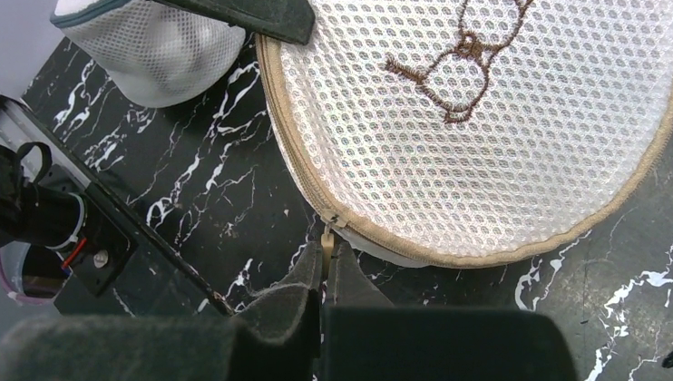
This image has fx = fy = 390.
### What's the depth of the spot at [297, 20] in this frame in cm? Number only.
14.7

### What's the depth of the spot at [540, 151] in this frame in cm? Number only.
14.7

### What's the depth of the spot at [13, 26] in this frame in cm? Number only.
58.0

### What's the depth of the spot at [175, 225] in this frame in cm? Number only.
40.4

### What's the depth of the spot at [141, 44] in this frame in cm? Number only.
35.4

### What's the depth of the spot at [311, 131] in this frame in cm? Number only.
14.7

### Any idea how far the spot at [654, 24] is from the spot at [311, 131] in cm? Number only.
13.1

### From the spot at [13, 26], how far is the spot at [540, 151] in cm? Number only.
72.4

